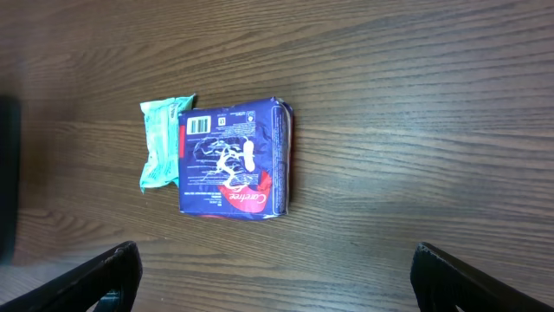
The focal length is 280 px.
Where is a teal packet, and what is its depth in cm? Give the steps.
Pixel: (160, 172)
Opposite edges: (166, 184), (167, 99)
Span in the image = sqrt((167 - 166)^2 + (184 - 99)^2) = 85 px
Physical span ≈ 11.5 cm
Distance from the camera = focal length * physical span / span in the image = 280 * 11.5 / 85 = 37.9 cm
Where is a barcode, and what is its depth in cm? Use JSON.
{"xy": [199, 124], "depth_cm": 31.1}
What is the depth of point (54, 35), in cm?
52.6
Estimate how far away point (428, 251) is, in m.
0.084
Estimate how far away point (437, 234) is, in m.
0.267
